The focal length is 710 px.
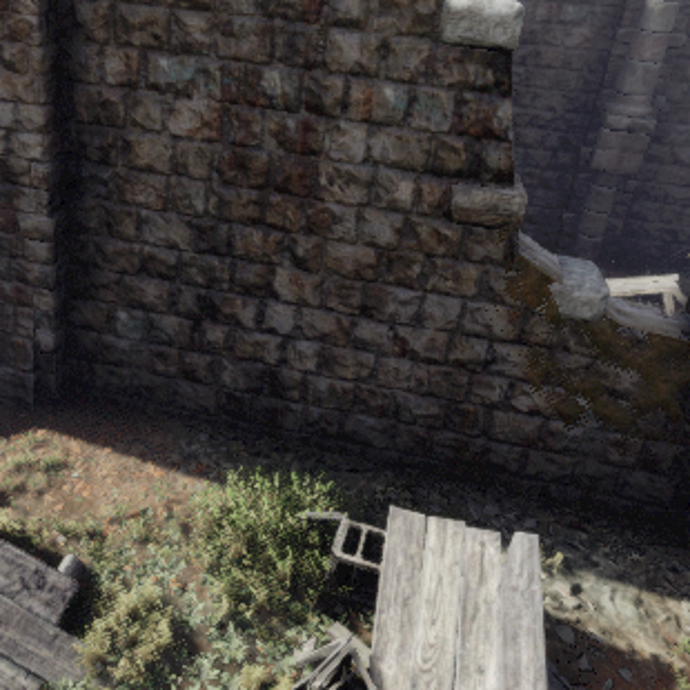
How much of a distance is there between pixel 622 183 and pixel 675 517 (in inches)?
362

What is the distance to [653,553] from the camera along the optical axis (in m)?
9.30

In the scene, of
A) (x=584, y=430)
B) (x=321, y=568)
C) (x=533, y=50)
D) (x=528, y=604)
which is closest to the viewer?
(x=528, y=604)

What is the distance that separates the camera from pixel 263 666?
22.8 feet

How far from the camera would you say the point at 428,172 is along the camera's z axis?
7520 mm

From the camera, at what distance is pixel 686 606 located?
8.66 meters

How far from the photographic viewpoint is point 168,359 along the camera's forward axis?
30.7 feet

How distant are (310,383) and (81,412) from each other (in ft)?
10.2

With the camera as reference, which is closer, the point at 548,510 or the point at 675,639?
the point at 675,639

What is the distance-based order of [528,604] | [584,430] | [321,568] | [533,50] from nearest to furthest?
[528,604]
[321,568]
[584,430]
[533,50]

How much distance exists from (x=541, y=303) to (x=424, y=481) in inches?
114

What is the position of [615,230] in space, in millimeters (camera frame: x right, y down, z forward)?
(6303, -2797, 17077)

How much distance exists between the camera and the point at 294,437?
9.78 meters

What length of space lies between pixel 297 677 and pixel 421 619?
121 centimetres

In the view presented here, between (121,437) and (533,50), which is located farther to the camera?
(533,50)

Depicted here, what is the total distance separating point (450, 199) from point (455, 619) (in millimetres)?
3997

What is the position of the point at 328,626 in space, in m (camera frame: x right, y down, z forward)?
(-0.20, 2.62, 7.57)

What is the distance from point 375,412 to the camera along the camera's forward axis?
938cm

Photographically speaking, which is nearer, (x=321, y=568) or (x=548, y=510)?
(x=321, y=568)

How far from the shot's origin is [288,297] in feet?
28.2

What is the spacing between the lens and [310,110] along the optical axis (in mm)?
7281

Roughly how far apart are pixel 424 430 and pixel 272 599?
290cm

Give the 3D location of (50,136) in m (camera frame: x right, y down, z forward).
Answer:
(-3.33, -2.33, 7.50)
